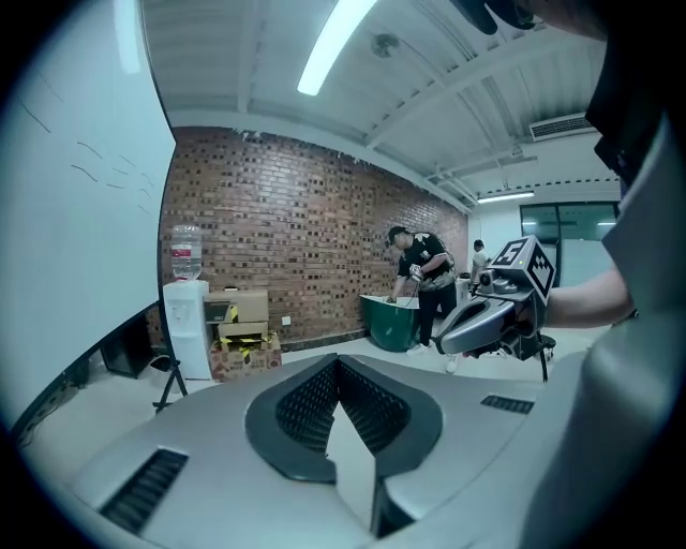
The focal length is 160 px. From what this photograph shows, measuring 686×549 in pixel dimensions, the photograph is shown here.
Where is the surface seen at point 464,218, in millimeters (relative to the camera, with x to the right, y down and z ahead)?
(3293, -1280, 3439)

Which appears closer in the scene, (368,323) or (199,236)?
(199,236)

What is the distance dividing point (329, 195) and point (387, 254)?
3.683 feet

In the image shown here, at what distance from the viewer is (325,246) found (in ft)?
5.889

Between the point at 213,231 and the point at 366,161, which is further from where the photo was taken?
the point at 366,161

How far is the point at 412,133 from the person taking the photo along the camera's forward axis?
1.715 metres

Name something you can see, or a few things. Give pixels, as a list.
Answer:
- water dispenser [184,314]

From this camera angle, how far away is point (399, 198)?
89.34 inches

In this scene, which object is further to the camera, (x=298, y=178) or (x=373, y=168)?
(x=373, y=168)

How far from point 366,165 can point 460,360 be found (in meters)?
2.732

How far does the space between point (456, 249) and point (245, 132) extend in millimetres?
4325

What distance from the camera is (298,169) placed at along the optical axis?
1.577 metres

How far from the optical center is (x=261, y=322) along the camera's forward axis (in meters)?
1.218

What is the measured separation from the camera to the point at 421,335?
1.686 meters

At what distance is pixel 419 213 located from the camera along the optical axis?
2.519 meters

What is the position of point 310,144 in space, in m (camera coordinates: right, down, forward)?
(-0.306, -1.436, 1.599)

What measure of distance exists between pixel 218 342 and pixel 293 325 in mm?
775

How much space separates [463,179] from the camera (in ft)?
8.035
